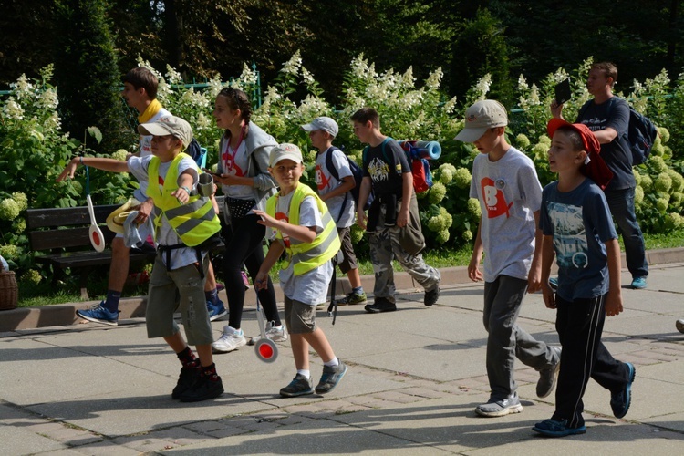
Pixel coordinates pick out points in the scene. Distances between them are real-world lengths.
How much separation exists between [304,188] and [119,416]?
1875 millimetres

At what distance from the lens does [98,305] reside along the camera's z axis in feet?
58.7

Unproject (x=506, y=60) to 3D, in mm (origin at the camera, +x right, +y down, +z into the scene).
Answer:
(2935, -2984, 35894)

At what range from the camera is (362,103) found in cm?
2521

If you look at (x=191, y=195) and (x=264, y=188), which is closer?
(x=191, y=195)

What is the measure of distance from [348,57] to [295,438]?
182 ft

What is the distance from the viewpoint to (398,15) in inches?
2834

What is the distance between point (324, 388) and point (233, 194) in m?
3.25

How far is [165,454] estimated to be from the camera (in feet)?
33.3

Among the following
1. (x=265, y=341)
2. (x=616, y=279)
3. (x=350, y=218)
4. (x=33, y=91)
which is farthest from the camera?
(x=33, y=91)

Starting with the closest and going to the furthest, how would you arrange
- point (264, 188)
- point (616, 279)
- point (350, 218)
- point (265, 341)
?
point (616, 279)
point (265, 341)
point (264, 188)
point (350, 218)

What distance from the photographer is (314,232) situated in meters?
12.1

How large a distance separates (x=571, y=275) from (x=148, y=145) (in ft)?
18.4

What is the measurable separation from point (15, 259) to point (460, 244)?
7155 mm

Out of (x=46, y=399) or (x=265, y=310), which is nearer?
(x=46, y=399)

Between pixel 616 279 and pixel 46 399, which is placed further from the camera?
pixel 46 399

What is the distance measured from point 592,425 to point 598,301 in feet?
3.30

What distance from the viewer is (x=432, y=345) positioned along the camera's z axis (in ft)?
51.2

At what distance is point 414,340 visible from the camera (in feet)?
52.4

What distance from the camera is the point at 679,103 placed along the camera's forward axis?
107 ft

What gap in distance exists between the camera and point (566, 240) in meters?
10.4

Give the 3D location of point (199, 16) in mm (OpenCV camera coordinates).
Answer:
(-3902, -5772, 55044)

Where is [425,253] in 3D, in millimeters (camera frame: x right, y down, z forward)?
(1007, 314, 24300)
